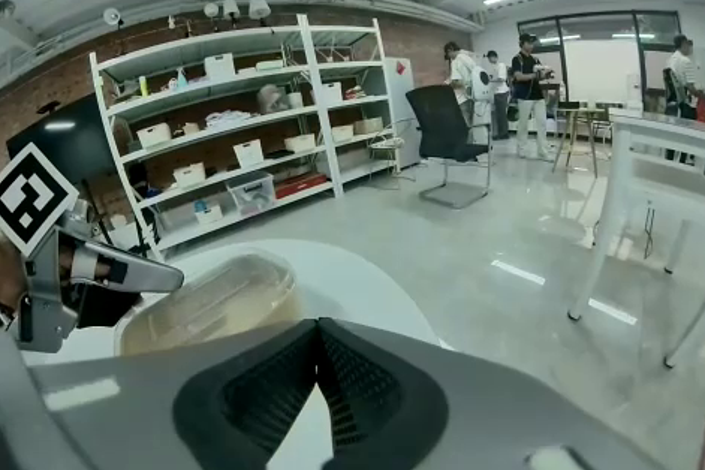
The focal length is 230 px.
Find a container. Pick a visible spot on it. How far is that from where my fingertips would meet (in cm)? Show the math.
Where the fingertips would meet: pixel (308, 315), depth ≈ 10.7 cm
Container: pixel (252, 190), depth ≈ 192.5 cm
Ahead = object depth − fingertip depth = 192.5 − 10.7 = 181.8 cm
Right of the fingertips ≈ -60.4 cm
Down from the fingertips ≈ -20.8 cm
Total distance = √(ahead² + right² + down²) = √(181.8² + (-60.4)² + (-20.8)²) = 192.7 cm
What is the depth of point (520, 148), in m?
2.640
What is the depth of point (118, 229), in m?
1.950
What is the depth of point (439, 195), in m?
1.870
